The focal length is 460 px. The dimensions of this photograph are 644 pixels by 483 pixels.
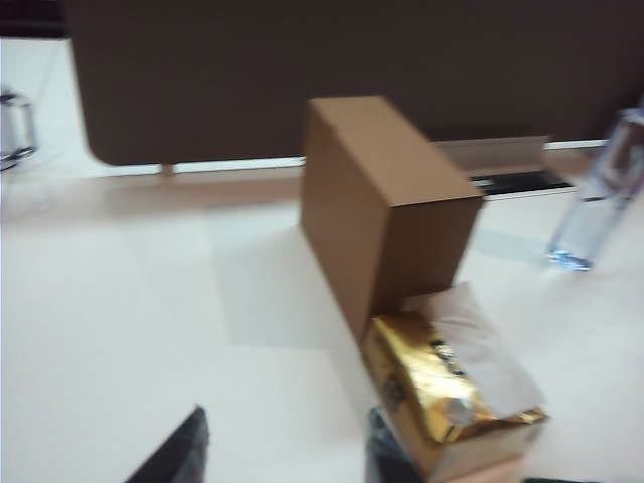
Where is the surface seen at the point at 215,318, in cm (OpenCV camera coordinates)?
(-11.8, 7.8, 47.1)

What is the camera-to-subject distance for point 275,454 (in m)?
0.364

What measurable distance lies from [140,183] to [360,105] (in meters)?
0.345

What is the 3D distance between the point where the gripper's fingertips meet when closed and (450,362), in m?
0.310

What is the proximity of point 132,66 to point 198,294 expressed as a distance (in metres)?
0.302

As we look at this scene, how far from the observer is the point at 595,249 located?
600 millimetres

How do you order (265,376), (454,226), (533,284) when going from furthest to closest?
1. (533,284)
2. (265,376)
3. (454,226)

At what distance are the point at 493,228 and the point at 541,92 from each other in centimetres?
30.7

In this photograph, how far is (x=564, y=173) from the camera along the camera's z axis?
2.834ft

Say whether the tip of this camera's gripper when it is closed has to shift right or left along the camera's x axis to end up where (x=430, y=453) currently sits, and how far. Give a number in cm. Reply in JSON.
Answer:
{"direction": "right", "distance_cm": 8.3}

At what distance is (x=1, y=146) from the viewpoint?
62.5 cm

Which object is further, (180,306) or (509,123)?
(509,123)

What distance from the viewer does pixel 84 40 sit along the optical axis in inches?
21.03

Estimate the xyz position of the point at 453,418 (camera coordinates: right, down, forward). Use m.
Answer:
(0.092, 0.131, 0.342)

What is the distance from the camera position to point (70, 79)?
0.948 m

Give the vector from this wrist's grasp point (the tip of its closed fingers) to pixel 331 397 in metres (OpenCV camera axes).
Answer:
(0.010, 0.102, 0.317)

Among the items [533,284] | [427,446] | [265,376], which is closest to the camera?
[427,446]

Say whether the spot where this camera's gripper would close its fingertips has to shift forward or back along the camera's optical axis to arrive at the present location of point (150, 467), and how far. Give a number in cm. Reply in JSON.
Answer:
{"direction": "back", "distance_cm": 1.8}

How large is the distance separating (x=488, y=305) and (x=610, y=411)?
15.6cm

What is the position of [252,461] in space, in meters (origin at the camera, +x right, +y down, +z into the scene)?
(-0.061, 0.170, 0.357)

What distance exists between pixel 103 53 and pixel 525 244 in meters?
0.604

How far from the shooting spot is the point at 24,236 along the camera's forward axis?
21.09 inches

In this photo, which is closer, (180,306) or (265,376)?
(265,376)

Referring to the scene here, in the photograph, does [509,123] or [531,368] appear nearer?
[531,368]

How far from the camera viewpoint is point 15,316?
44.2 centimetres

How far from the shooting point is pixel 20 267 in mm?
496

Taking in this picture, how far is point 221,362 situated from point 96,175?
393 millimetres
